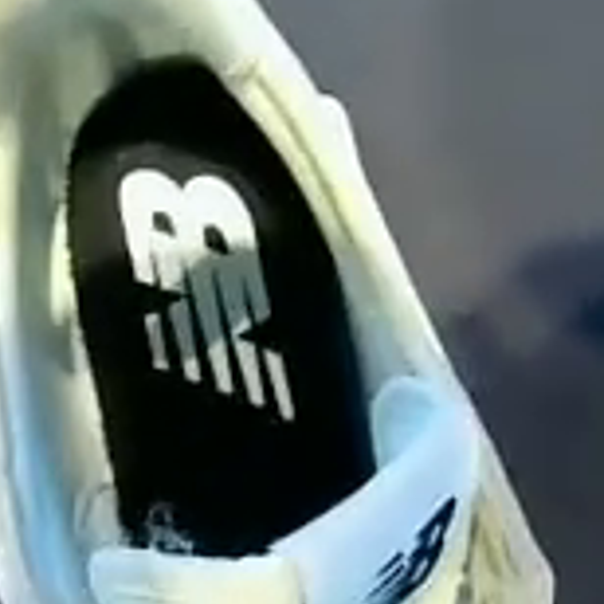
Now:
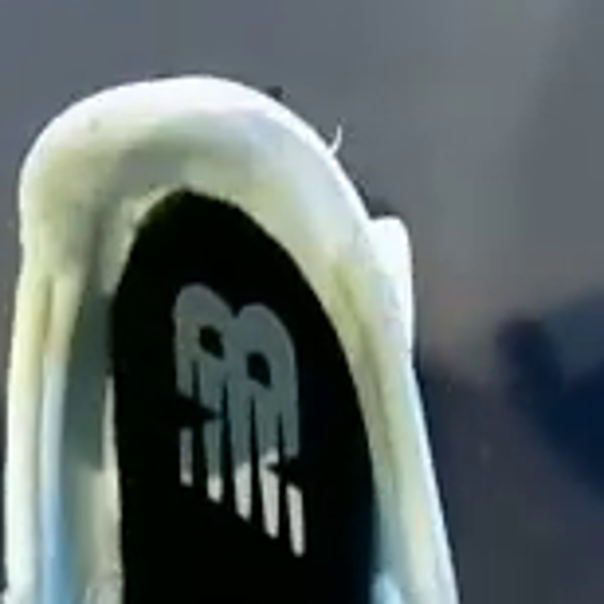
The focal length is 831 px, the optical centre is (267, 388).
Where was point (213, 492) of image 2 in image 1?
[190, 373]
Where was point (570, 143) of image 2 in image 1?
[490, 21]
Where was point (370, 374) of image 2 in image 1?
[329, 203]
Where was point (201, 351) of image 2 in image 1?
[155, 234]
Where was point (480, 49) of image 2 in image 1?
out of view
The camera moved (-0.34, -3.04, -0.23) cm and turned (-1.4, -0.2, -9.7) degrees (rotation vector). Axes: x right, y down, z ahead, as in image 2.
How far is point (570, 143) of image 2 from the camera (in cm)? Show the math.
Match in image 1: (490, 21)
Lens distortion: too large to triangulate
Depth by eye ≈ 22.1 cm
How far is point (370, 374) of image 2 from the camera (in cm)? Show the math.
Match in image 1: (329, 203)
Lens distortion: small
Corrected for the turn = (329, 203) rotated by (1.4, 0.2, 9.7) degrees = (364, 195)
Parallax in y = 195 - 374 = -179 px
Pixels from centre = 195 - 388 = -193 px
Depth = (focal length · move down - pixels from centre · move ahead) / parallax = (831 · (-3.04) - (-193) · (-0.23)) / (-179) = (-2526.24 - 44.39) / (-179) = -2570.63 / (-179) = 14.4 cm
